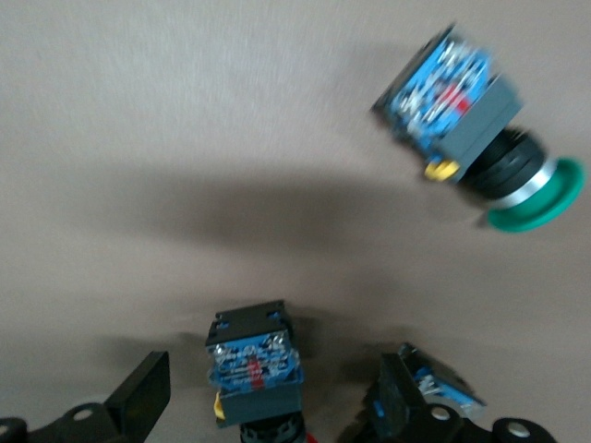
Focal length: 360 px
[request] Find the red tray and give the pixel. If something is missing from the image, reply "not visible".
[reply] not visible
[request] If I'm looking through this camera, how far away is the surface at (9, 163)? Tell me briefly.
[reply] It's roughly 14.1 cm from the lens.
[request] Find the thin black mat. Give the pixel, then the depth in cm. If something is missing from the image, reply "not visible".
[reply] not visible
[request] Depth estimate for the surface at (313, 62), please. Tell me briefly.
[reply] About 14.0 cm from the camera.
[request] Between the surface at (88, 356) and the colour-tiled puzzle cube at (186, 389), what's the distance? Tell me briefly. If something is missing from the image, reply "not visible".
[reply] not visible
